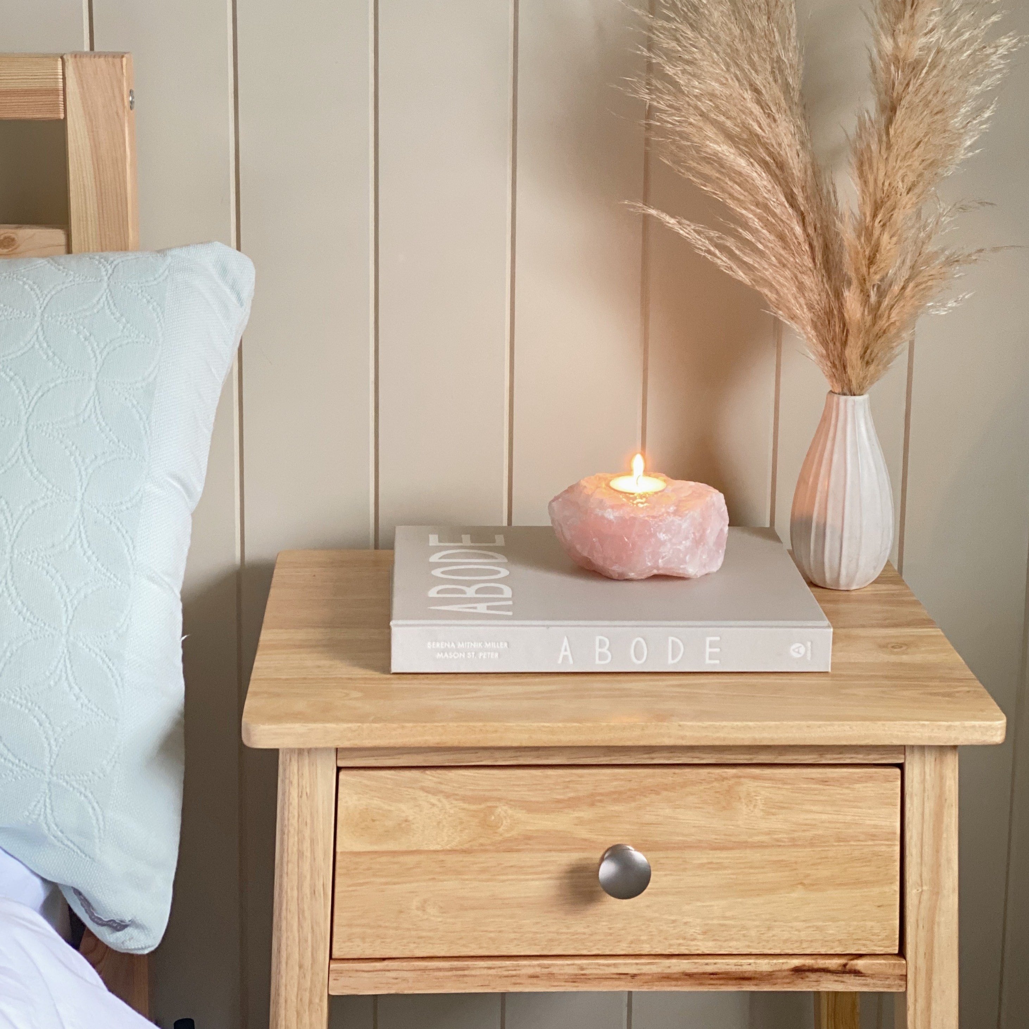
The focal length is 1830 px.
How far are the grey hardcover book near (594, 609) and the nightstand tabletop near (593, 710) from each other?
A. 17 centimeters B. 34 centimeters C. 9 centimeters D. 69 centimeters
C.
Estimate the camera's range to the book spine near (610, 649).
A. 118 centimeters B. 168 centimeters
A.
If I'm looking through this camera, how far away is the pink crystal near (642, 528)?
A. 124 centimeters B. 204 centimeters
A.
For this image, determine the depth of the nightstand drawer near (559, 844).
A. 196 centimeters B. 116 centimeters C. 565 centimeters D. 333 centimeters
B.
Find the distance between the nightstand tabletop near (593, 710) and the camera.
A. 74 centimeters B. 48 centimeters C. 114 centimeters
C.
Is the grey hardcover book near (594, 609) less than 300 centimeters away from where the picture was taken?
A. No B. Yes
B.
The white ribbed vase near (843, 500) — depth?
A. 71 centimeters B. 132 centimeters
B.
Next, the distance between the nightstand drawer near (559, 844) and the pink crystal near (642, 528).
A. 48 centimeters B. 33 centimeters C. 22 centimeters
C.
